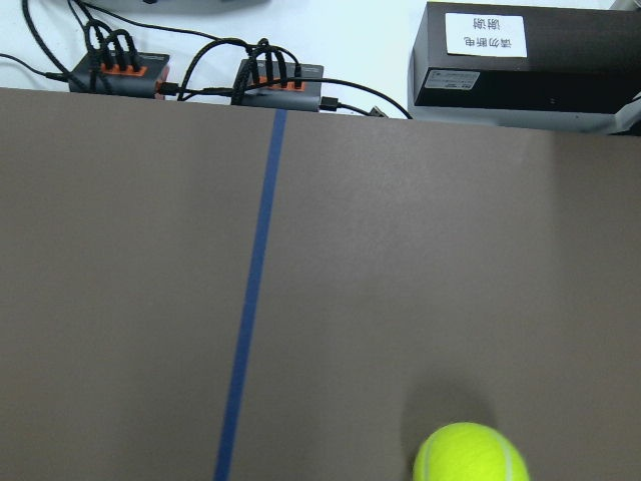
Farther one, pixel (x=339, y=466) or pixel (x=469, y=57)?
pixel (x=469, y=57)
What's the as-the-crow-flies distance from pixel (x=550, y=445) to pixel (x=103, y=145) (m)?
0.419 metres
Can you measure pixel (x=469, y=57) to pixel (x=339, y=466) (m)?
0.387 metres
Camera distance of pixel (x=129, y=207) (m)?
0.376 metres
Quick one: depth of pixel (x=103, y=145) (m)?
0.392 metres
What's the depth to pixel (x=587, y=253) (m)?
0.368 metres
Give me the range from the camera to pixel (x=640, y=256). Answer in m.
0.368 metres
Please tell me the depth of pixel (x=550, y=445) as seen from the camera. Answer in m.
0.327 metres
